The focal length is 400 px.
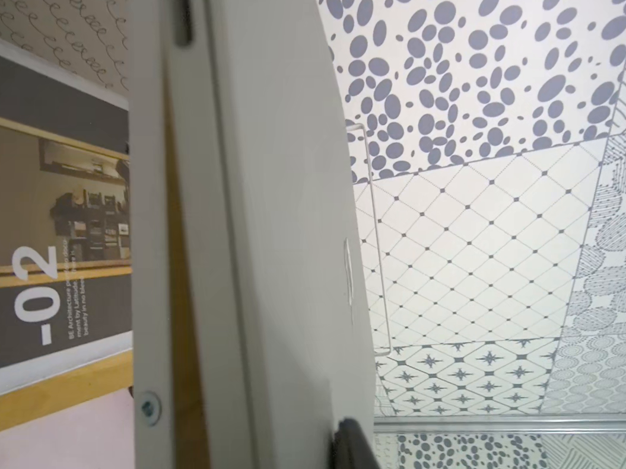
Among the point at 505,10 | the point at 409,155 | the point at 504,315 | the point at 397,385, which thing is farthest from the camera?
the point at 397,385

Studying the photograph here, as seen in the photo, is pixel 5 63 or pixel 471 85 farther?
pixel 471 85

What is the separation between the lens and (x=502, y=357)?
794 mm

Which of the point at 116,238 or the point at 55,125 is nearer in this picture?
the point at 55,125

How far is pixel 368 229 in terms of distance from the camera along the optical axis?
56.0 cm

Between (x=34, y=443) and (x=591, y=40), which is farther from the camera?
(x=34, y=443)

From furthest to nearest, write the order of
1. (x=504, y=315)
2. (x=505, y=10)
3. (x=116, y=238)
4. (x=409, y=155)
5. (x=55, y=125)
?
1. (x=504, y=315)
2. (x=409, y=155)
3. (x=505, y=10)
4. (x=116, y=238)
5. (x=55, y=125)

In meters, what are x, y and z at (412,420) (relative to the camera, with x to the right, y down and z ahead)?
(0.253, 0.449, 1.066)

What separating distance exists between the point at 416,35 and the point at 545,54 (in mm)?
121

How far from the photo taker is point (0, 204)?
193mm

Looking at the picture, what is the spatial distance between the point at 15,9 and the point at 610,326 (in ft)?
2.984

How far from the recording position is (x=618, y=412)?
0.944 meters

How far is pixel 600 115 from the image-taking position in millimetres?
414

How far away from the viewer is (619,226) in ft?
1.711

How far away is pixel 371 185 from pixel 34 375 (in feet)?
1.273

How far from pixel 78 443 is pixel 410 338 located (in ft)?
1.809

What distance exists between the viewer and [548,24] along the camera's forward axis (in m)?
0.354

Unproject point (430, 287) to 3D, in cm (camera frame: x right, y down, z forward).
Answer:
(18.5, 7.8, 64.8)

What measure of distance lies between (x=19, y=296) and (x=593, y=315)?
76.4cm

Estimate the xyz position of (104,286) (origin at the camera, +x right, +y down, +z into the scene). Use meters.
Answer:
(-0.134, 0.031, 0.252)

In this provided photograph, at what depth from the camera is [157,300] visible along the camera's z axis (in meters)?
0.107

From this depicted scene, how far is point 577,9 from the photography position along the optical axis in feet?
1.128

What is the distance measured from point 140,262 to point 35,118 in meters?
0.169
